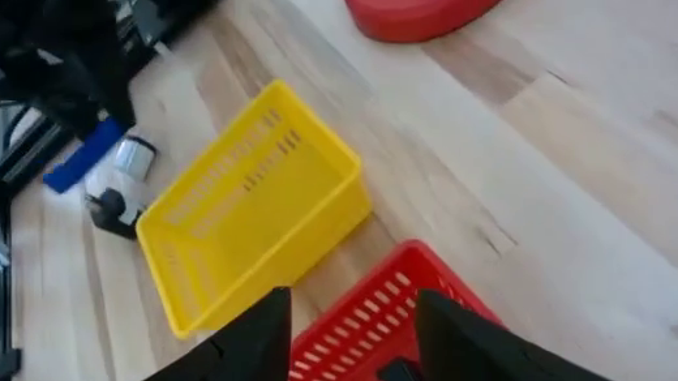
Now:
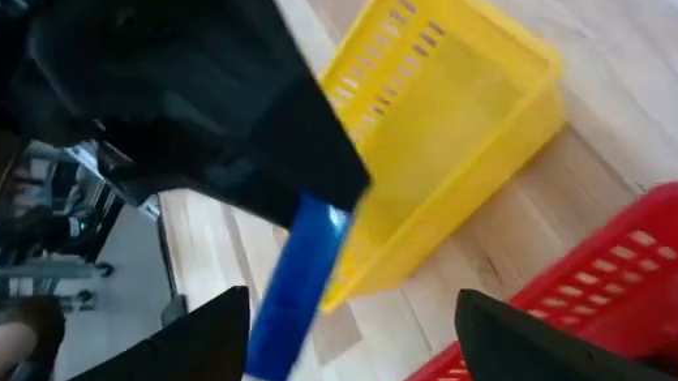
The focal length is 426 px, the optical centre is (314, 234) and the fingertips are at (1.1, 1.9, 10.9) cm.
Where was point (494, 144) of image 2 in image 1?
[321, 211]
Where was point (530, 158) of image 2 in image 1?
[349, 233]
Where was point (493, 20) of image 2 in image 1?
[327, 134]
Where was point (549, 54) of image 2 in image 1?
[356, 158]
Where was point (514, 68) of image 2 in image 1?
[340, 167]
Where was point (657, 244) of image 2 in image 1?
[411, 286]
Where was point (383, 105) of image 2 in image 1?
[251, 184]
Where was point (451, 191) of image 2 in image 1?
[288, 245]
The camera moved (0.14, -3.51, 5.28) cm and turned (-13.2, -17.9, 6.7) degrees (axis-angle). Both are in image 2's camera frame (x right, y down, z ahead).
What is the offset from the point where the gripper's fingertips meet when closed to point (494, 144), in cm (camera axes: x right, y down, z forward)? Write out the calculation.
Same point in image 1: (321, 211)
Lens distortion: small
Corrected for the turn = (321, 211) rotated by (13.2, 17.9, -6.7) degrees = (454, 96)
Disparity in y = 96 - 144 = -48 px
Pixels from centre = 96 - 234 = -138 px
Depth = (focal length · move down - pixels from centre · move ahead) / disparity = (426 · (-3.51) - (-138) · 5.28) / (-48) = (-1495.26 - (-728.64)) / (-48) = -766.62 / (-48) = 16.0 cm
Right of the camera = (x - centre x) · depth / focal length = (494 - 314) · 16.0 / 426 = 6.8 cm
Down from the camera = (y - centre y) · depth / focal length = (144 - 234) · 16.0 / 426 = -3.4 cm
Offset = (right, down, depth) - fingertips = (6.8, -3.4, 16.0) - (1.1, 1.9, 10.9) = (5.7, -5.3, 5.1) cm
Is that point where the fingertips would close? no
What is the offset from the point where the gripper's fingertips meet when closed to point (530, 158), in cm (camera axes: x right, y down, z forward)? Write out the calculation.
Same point in image 1: (349, 233)
Lens distortion: small
Corrected for the turn = (349, 233) rotated by (13.2, 17.9, -6.7) degrees = (488, 115)
Disparity in y = 115 - 158 = -43 px
Pixels from centre = 115 - 234 = -119 px
Depth = (focal length · move down - pixels from centre · move ahead) / disparity = (426 · (-3.51) - (-119) · 5.28) / (-43) = (-1495.26 - (-628.32)) / (-43) = -866.94 / (-43) = 20.2 cm
Right of the camera = (x - centre x) · depth / focal length = (530 - 314) · 20.2 / 426 = 10.2 cm
Down from the camera = (y - centre y) · depth / focal length = (158 - 234) · 20.2 / 426 = -3.6 cm
Offset = (right, down, depth) - fingertips = (10.2, -3.6, 20.2) - (1.1, 1.9, 10.9) = (9.1, -5.5, 9.3) cm
Is that point where the fingertips would close? no
